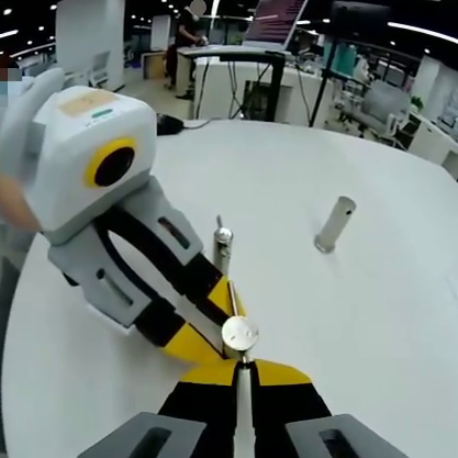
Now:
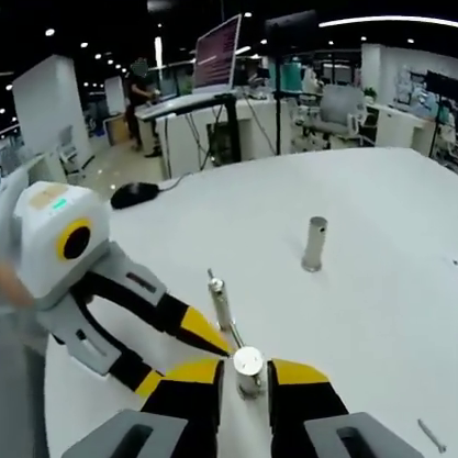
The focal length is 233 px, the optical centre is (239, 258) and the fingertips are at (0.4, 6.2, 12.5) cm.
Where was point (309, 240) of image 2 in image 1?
[330, 219]
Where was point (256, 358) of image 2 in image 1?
[248, 333]
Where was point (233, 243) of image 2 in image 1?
[250, 197]
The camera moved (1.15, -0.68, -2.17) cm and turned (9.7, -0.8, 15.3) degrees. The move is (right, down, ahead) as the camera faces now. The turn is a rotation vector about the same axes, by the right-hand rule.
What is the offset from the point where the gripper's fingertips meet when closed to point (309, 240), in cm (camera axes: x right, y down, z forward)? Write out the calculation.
Same point in image 1: (330, 219)
Lens distortion: too large to triangulate
Estimated depth ≈ 24.7 cm
Right of the camera ≈ 7.7 cm
Down from the camera ≈ -2.0 cm
From the fingertips = (right, down, depth) - fingertips = (7.7, -2.0, 24.7) - (0.4, 6.2, 12.5) = (7.3, -8.2, 12.2) cm
Between the fingers? no
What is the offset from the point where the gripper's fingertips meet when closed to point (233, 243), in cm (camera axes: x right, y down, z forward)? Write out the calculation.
Same point in image 1: (250, 197)
Lens distortion: small
With the camera's turn undone = (250, 197) rotated by (-9.7, 0.8, -15.3) degrees = (242, 236)
Parallax in x = 242 - 233 = 9 px, too small to triangulate
Estimated depth ≈ 31.7 cm
Right of the camera = (x - centre x) · depth / focal length = (233 - 239) · 31.7 / 233 = -0.8 cm
Down from the camera = (y - centre y) · depth / focal length = (243 - 258) · 31.7 / 233 = -2.0 cm
From the fingertips = (right, down, depth) - fingertips = (-0.8, -2.0, 31.7) - (0.4, 6.2, 12.5) = (-1.2, -8.2, 19.2) cm
Between the fingers? no
